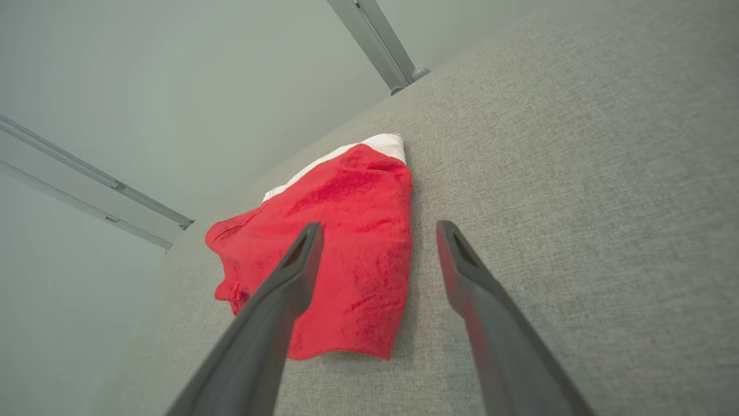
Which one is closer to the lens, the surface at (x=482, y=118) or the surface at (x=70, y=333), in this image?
The surface at (x=482, y=118).
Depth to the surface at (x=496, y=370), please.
Roughly 0.061 m.
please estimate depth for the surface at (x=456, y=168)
Roughly 0.205 m.
